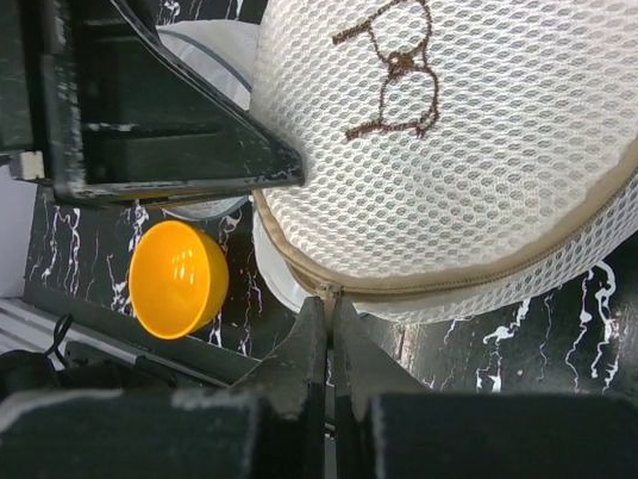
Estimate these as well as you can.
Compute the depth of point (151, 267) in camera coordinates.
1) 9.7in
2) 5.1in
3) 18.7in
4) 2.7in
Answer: 3)
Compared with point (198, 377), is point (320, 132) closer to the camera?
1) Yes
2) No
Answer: 1)
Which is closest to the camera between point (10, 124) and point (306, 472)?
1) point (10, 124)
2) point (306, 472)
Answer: 2)
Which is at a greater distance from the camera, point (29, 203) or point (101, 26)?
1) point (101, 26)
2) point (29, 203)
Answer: 2)
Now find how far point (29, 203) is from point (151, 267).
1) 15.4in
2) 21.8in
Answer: 1)
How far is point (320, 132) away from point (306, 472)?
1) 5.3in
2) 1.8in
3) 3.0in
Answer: 1)
